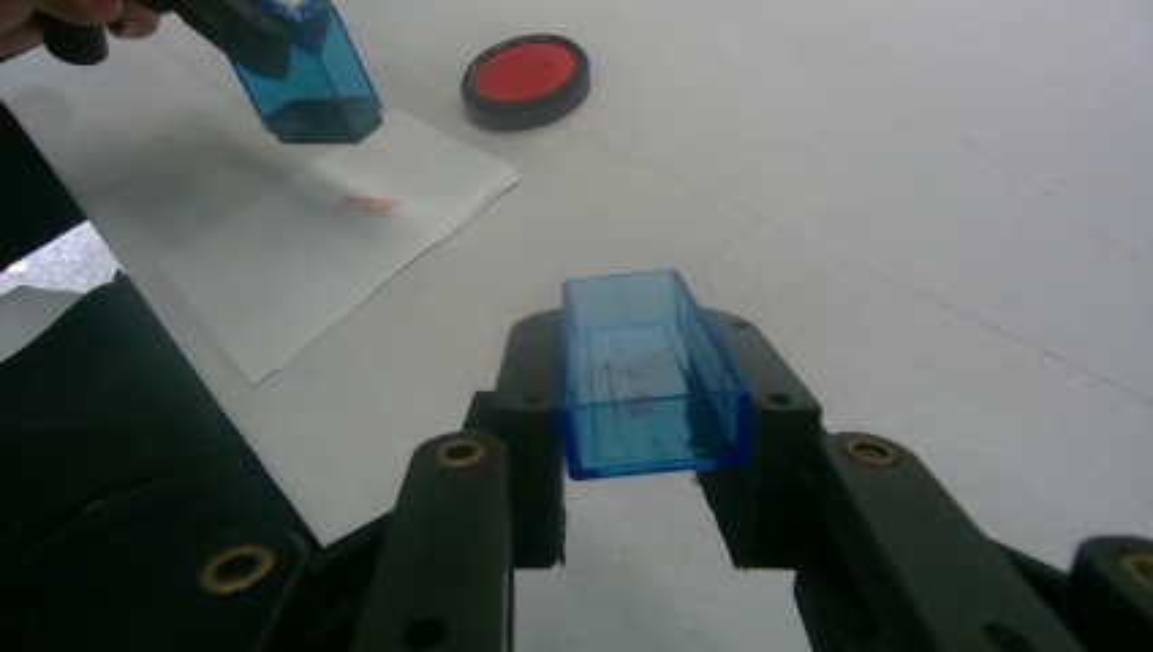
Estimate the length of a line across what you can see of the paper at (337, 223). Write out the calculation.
Actual size: about 14.3 cm
Edge pixels: (208, 324), (446, 139)
Apparent size = sqrt((446 - 208)^2 + (324 - 139)^2) = 301 px
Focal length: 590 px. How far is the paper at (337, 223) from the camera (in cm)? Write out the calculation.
Distance = focal length * actual size / apparent size = 590 * 14.3 / 301 = 28.0 cm
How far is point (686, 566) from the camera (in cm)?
17.0
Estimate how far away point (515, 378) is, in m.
0.085
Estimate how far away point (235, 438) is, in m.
0.225
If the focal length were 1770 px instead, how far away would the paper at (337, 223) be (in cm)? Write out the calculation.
Distance = focal length * actual size / apparent size = 1770 * 14.3 / 301 = 84.1 cm
